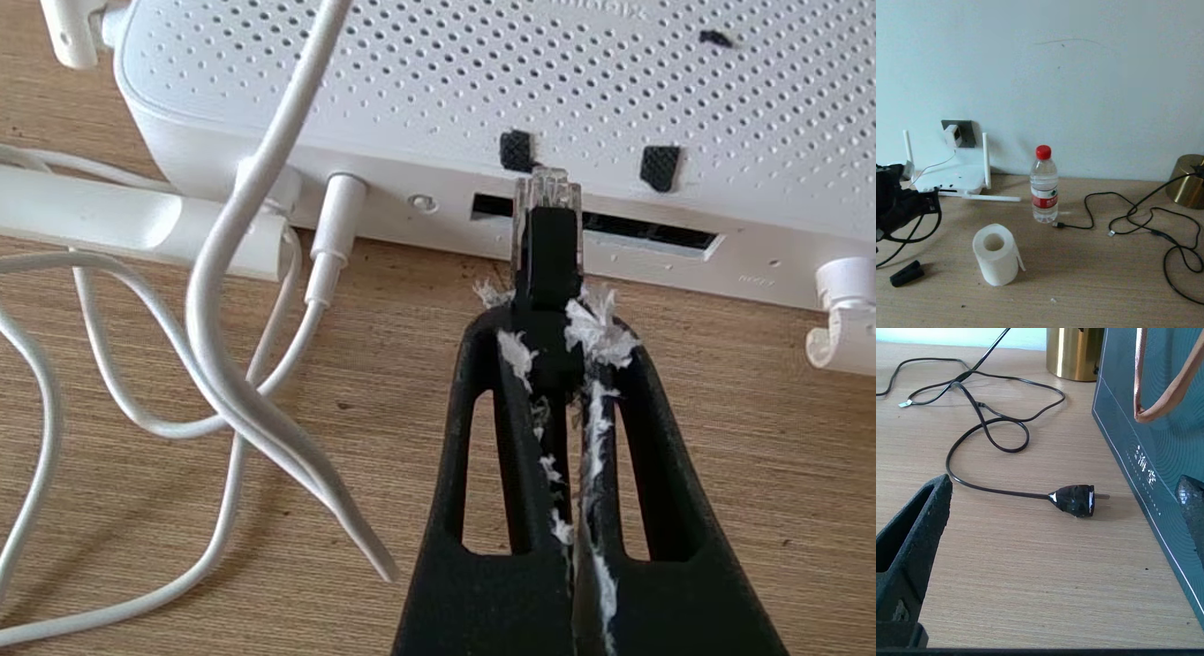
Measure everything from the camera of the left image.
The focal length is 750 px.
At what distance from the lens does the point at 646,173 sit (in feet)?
0.523

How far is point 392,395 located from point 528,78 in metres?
0.078

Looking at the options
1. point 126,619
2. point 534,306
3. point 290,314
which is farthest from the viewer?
point 290,314

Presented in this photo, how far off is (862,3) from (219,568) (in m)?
0.201

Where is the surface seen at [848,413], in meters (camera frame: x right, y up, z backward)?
(0.102, -0.021, -0.178)

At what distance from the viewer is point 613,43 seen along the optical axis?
0.172 meters

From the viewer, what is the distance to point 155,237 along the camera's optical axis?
162 mm

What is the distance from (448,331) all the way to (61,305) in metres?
0.092

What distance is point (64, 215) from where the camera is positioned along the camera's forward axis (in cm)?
16.2

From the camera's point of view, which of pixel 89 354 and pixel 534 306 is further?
pixel 89 354

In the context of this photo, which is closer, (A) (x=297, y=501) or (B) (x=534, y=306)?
(B) (x=534, y=306)

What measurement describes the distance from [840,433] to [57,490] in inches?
7.15

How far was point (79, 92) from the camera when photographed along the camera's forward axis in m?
0.209

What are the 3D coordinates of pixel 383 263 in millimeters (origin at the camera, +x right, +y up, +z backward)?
(-13, 16, -192)

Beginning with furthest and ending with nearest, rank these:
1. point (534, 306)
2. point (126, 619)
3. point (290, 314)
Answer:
point (290, 314), point (126, 619), point (534, 306)

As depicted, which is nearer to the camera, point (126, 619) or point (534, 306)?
point (534, 306)

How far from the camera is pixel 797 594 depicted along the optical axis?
160 millimetres

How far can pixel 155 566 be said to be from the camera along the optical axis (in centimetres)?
15.9

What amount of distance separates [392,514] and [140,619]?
56mm

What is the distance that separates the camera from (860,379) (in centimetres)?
18.2

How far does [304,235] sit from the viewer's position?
0.637 feet

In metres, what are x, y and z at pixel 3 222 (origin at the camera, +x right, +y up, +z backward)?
(-0.090, 0.022, -0.162)

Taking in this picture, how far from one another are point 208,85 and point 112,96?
5.8cm
